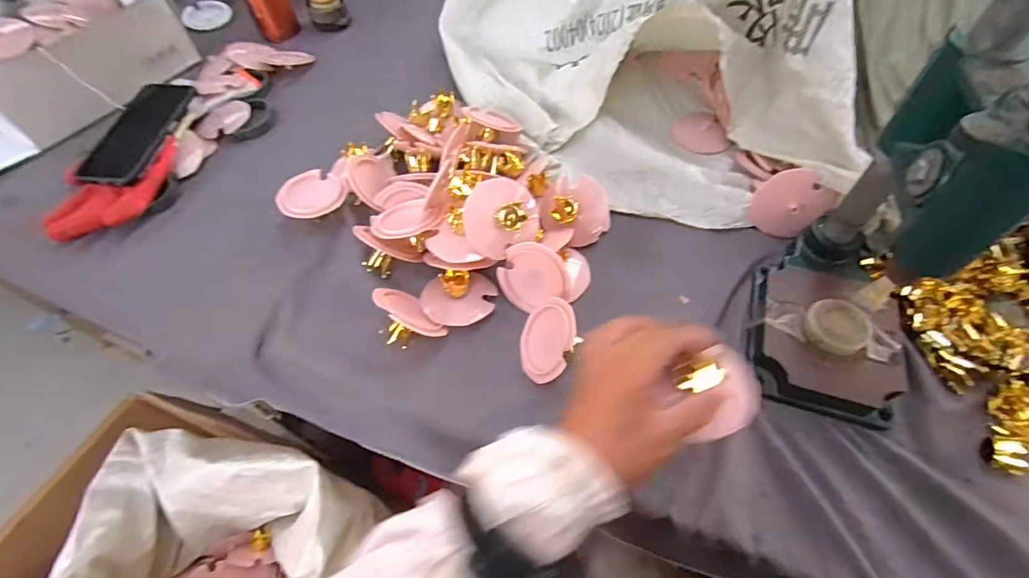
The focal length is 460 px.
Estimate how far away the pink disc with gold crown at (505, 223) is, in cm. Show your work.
Endpoints: (500, 176), (500, 260)
True span ≈ 8.0 cm
Apparent span = 260 − 176 = 84 px
Distance = focal length × true span / apparent span = 460 × 8.0 / 84 = 43.8 cm
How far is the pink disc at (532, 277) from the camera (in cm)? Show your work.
Endpoints: (496, 275), (566, 275)
True span ≈ 6.9 cm
Apparent span = 566 − 496 = 70 px
Distance = focal length × true span / apparent span = 460 × 6.9 / 70 = 45.3 cm
